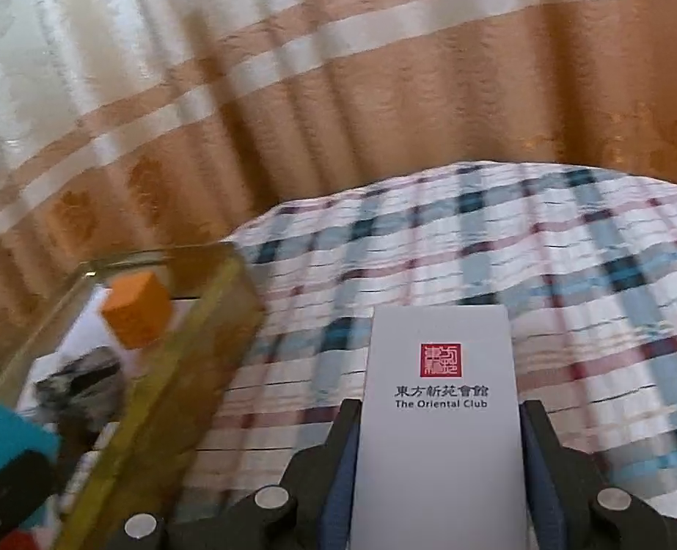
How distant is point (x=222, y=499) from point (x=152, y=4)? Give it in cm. 44.0 centimetres
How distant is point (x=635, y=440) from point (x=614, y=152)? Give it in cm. 34.2 centimetres
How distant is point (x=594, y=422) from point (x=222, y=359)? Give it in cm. 19.8 centimetres
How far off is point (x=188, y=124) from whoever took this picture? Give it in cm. 45.4 centimetres
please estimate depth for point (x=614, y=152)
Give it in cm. 37.1 centimetres
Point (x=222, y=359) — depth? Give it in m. 0.255 metres
